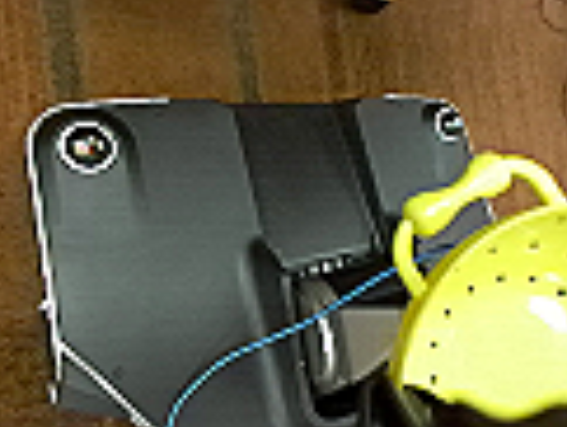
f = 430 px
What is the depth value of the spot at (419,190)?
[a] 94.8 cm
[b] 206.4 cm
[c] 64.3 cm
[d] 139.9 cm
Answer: c
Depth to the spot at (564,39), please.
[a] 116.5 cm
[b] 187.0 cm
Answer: a
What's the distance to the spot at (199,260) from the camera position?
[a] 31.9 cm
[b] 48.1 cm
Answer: b
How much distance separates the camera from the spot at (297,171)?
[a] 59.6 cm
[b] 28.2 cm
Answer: a
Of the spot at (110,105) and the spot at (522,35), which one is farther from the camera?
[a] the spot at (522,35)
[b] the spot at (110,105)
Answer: a
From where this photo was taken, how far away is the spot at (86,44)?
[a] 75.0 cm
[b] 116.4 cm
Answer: a
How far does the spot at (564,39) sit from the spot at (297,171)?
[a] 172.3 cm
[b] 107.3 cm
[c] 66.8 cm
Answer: b
